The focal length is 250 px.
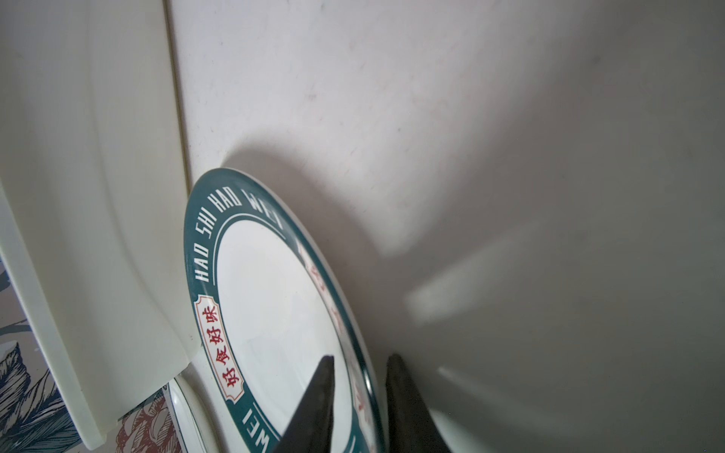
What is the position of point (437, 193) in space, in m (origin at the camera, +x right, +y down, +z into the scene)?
(0.020, -0.007, 0.067)

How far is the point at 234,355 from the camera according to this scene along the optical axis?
186 mm

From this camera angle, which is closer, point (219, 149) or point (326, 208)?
point (326, 208)

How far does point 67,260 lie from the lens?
14.4 cm

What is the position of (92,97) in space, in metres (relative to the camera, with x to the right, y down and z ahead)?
(-0.145, -0.064, 0.138)

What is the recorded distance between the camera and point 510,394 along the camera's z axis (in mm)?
67

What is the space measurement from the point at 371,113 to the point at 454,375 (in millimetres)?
78

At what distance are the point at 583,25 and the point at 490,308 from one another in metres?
0.058

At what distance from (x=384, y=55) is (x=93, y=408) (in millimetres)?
276

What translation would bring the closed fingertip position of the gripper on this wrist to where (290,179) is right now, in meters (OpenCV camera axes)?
(-0.029, -0.068, 0.014)

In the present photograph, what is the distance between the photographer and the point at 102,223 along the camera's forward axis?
15.4 centimetres

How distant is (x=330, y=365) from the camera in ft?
0.285

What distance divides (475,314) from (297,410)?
5.4 centimetres

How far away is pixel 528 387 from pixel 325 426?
0.053m

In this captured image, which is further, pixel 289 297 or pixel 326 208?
pixel 289 297

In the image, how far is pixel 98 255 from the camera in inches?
6.17

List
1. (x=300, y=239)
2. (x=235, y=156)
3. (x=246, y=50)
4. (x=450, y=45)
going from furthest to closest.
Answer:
(x=235, y=156)
(x=246, y=50)
(x=300, y=239)
(x=450, y=45)

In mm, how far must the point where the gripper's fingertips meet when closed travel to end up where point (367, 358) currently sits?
23

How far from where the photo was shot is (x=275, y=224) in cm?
9.8

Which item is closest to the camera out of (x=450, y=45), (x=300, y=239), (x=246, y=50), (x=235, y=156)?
(x=450, y=45)

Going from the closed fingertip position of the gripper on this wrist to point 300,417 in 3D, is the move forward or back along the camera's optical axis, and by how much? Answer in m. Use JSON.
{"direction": "back", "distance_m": 0.028}

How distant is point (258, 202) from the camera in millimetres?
100

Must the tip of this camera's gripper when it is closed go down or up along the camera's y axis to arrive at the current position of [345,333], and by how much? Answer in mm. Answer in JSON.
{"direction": "up", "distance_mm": 19}

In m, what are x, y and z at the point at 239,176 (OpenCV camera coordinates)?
(-0.049, -0.017, 0.102)

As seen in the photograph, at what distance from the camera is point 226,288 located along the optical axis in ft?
0.544

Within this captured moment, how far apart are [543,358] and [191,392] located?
0.392 m

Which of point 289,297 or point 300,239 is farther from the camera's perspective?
point 289,297
